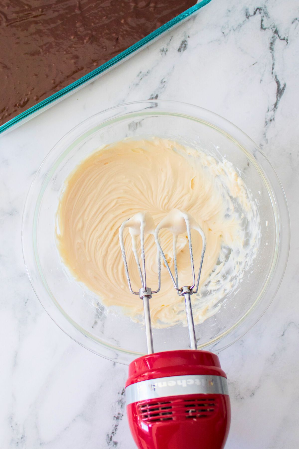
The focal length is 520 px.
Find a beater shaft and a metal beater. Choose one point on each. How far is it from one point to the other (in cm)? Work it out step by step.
Beater shaft: pixel (189, 317), depth ≈ 41.9 cm
Metal beater: pixel (182, 290), depth ≈ 43.1 cm
Difference in the image plane ≈ 2.1 cm
Depth difference = 43.1 − 41.9 = 1.2 cm
Straight-line distance = √(difference in the image plane² + depth difference²) = √(2.1² + 1.2²) = 2.4 cm
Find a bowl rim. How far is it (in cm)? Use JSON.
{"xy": [138, 112], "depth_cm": 50.6}
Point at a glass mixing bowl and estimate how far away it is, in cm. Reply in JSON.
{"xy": [84, 301], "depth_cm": 51.7}
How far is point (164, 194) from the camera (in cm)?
53.8
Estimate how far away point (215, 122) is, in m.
0.501
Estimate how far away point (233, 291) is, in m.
0.519
